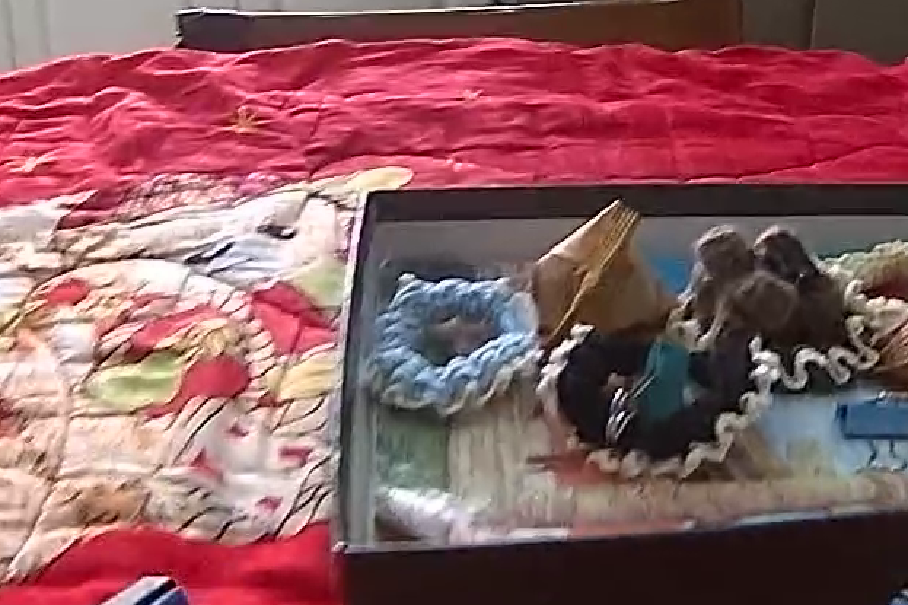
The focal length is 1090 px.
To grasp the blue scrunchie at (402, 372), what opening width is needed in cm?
5.5cm
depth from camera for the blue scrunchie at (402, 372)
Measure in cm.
34.6cm
